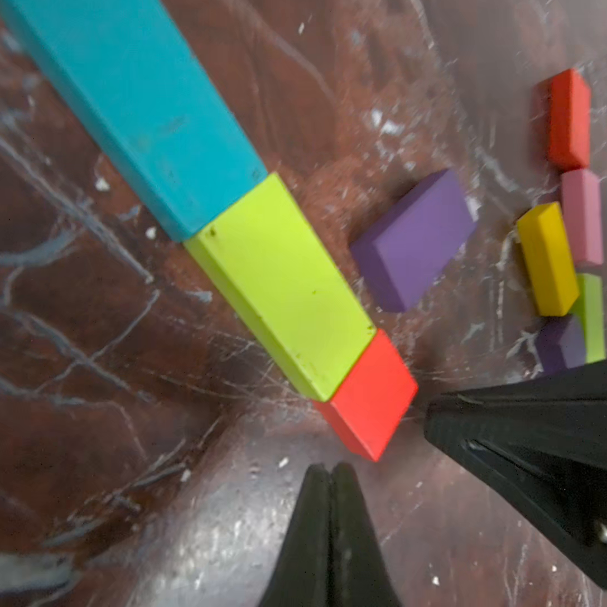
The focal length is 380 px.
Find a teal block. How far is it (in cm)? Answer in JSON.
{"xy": [79, 5], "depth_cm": 8.1}
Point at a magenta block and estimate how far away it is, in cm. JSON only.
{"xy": [410, 242], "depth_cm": 14.2}
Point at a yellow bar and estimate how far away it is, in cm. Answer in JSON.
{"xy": [261, 254], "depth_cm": 10.3}
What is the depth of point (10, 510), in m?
0.080
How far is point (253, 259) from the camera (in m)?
0.102
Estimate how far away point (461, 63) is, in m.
0.199
